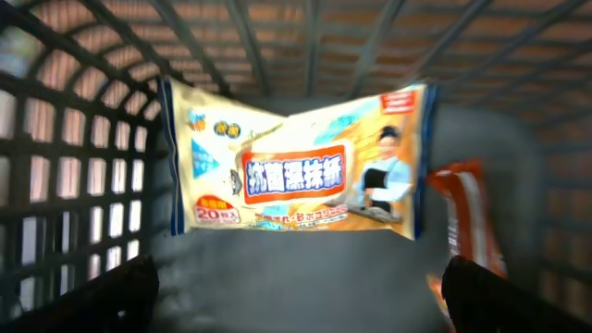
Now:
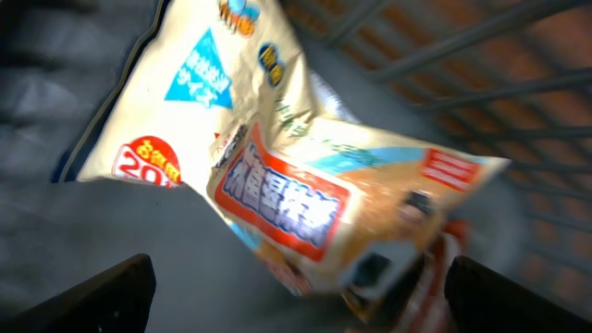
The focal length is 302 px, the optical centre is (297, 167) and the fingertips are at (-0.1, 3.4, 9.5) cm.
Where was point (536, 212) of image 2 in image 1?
[533, 125]
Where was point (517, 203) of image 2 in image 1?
[520, 124]
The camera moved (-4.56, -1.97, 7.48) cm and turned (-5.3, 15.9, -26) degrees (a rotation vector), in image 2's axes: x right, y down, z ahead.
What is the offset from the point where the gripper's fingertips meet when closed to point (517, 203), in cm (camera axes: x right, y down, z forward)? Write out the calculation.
In image 1: (520, 124)
Lens distortion: small
Corrected for the turn = (520, 124) rotated by (5.3, -15.9, 26) degrees = (415, 176)
Parallax in x = 415 - 517 = -102 px
Pixels from centre = 415 - 297 = 118 px
Depth = (focal length * move right - pixels from centre * move ahead) / parallax = (302 * (-4.56) - 118 * 7.48) / (-102) = (-1377.12 - 882.64) / (-102) = -2259.76 / (-102) = 22.2 cm
Right of the camera: about 16.4 cm
Down from the camera: about 2.8 cm
From the fingertips = (right, down, depth) - fingertips = (16.4, 2.8, 22.2) - (-0.1, 3.4, 9.5) = (16.5, -0.6, 12.7) cm
Between the fingers? no
